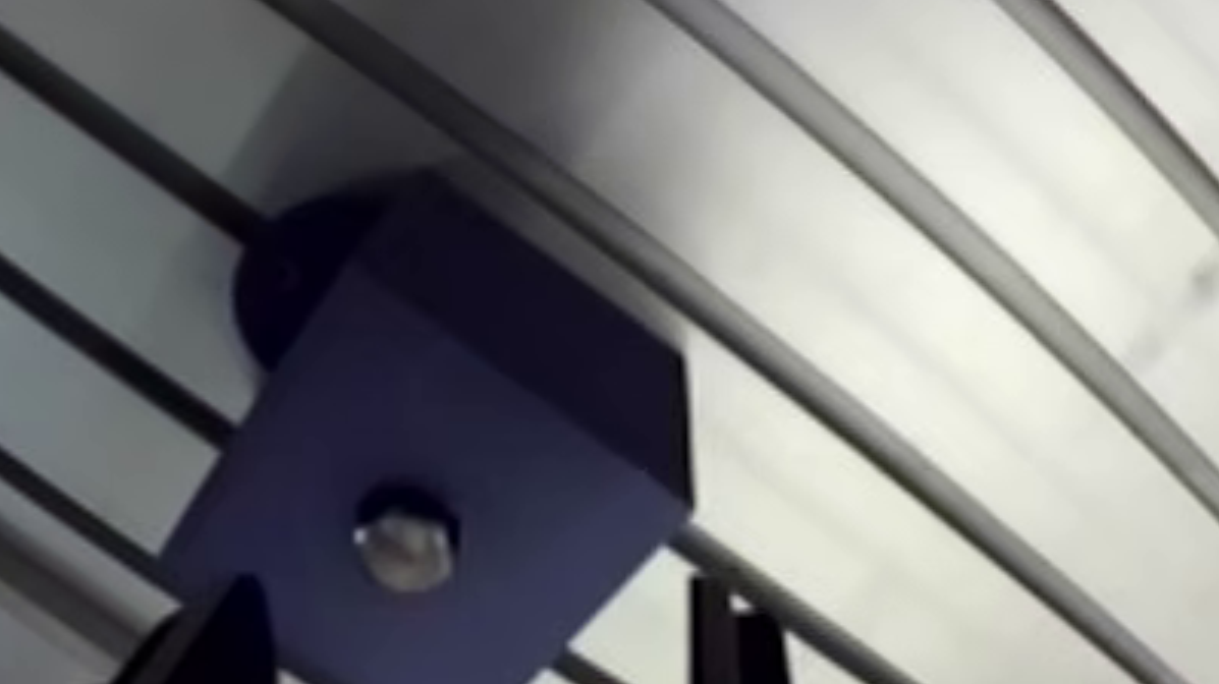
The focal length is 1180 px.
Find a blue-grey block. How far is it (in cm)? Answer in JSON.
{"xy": [468, 383], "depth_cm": 19.6}
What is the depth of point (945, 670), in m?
0.314
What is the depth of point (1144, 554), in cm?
29.8
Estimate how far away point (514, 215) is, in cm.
25.2
